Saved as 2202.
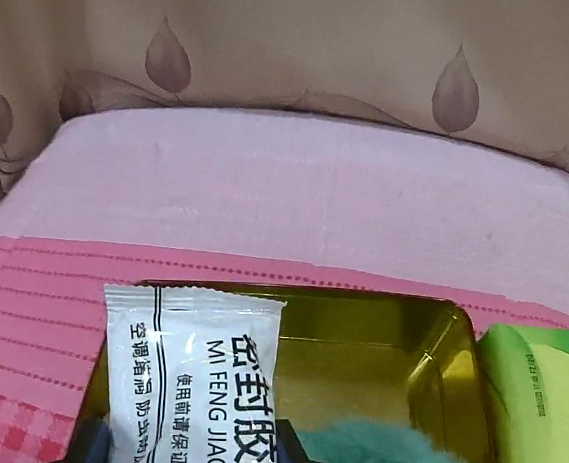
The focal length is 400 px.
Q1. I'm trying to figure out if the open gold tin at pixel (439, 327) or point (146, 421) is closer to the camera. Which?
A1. point (146, 421)

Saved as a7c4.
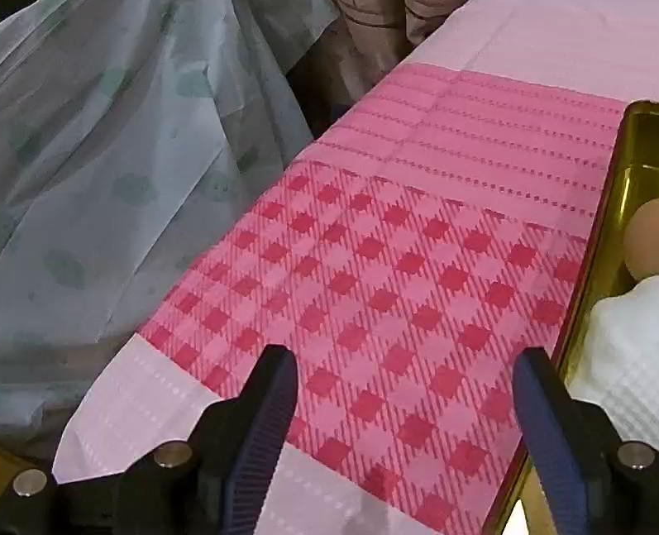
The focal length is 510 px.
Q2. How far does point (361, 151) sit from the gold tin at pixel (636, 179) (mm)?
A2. 182

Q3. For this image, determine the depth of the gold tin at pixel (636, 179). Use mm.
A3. 248

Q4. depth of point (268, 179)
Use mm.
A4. 820

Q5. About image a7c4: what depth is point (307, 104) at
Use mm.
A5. 938

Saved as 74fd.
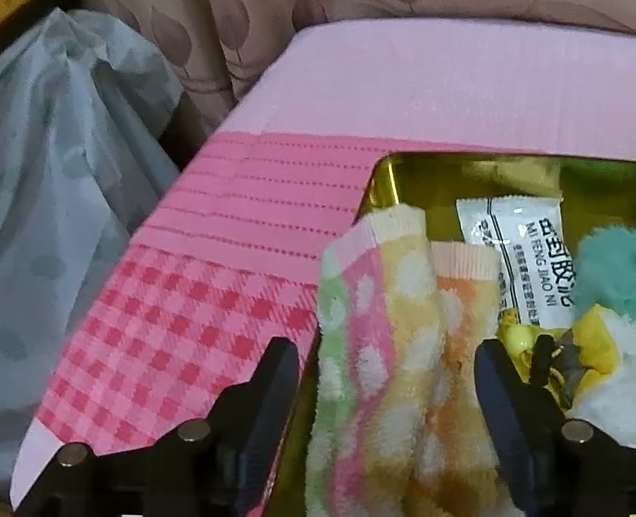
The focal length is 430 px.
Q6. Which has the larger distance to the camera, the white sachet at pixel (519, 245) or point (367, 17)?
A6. point (367, 17)

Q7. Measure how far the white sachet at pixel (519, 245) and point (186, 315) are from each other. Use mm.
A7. 209

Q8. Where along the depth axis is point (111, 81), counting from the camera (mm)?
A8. 660

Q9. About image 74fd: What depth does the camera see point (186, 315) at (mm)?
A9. 277

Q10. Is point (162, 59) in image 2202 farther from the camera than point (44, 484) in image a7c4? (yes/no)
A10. yes

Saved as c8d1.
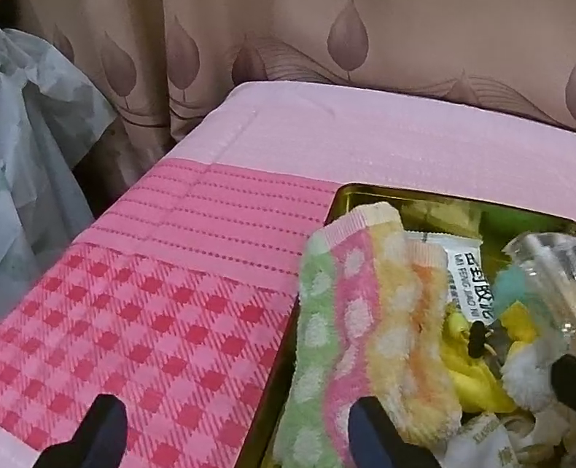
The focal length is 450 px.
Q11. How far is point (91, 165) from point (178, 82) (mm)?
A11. 425

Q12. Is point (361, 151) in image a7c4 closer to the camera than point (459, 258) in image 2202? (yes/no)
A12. no

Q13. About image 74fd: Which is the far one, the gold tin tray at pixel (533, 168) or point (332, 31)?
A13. point (332, 31)

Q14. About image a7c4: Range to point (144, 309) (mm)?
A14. 714

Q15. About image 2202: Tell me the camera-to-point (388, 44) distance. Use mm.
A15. 348

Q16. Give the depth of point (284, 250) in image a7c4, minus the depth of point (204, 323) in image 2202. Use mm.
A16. 176

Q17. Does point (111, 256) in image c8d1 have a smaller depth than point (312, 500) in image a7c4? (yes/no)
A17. no

